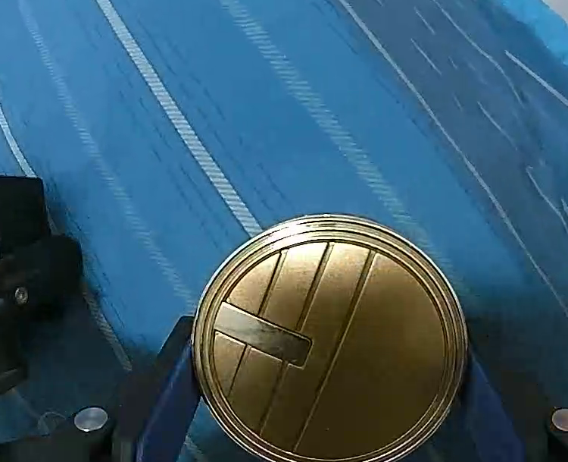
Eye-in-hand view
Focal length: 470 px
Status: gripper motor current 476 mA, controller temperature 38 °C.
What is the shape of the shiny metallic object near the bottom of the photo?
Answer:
The shiny metallic object is round.
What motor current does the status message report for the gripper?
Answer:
The reported gripper motor current is 476 mA.
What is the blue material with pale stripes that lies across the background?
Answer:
It is a piece of striped fabric.
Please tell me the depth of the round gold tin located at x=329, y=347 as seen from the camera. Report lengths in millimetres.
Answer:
about 99 millimetres
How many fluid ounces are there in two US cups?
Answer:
There are 16 US fluid ounces in two US cups.
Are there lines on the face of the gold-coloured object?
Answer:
Yes, there are.
